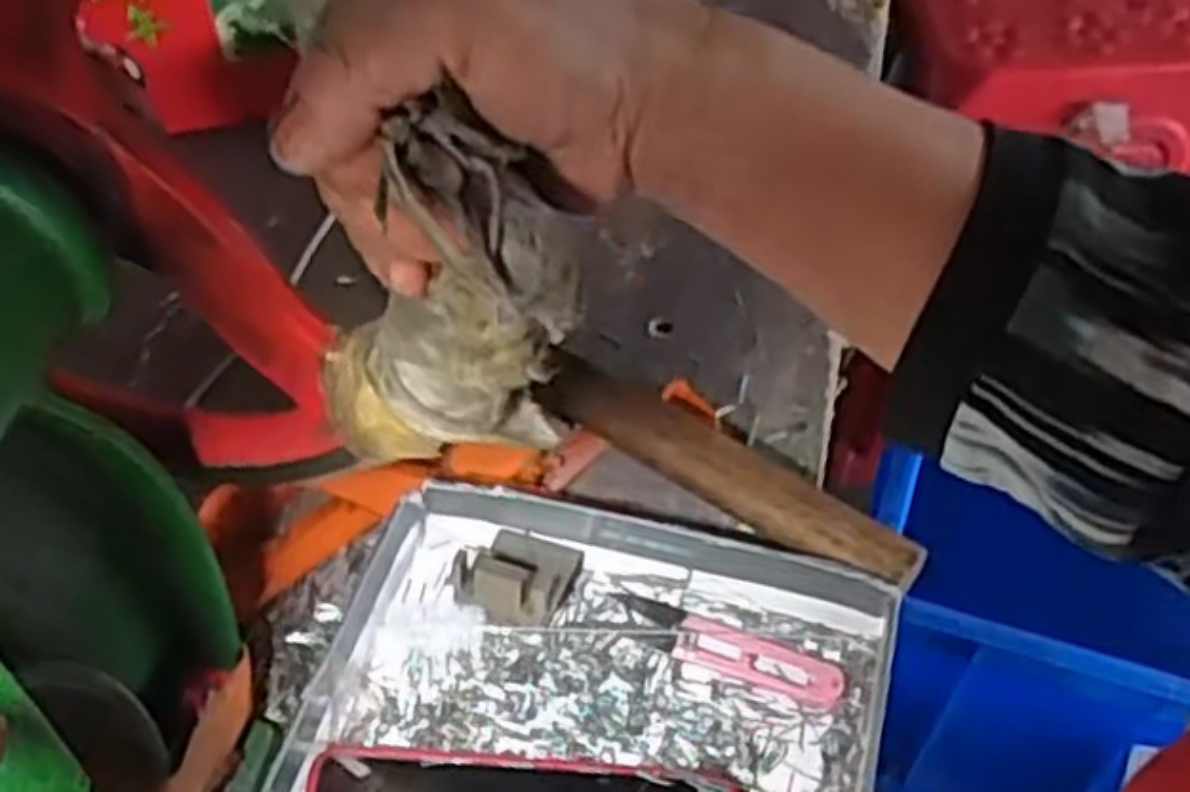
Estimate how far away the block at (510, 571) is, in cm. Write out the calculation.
Opposite edges: (454, 571), (581, 570)
Actual size ~ 5.4 cm
Size in pixels = sqrt((581 - 454)**2 + (571 - 570)**2) = 127 px
Focal length ~ 1220 px
Depth = focal length * actual size / size in pixels = 1220 * 5.4 / 127 = 51.9 cm
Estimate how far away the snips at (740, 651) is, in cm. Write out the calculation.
Opposite edges: (605, 622), (840, 703)
Actual size ~ 10.3 cm
Size in pixels = sqrt((840 - 605)**2 + (703 - 622)**2) = 249 px
Depth = focal length * actual size / size in pixels = 1220 * 10.3 / 249 = 50.5 cm
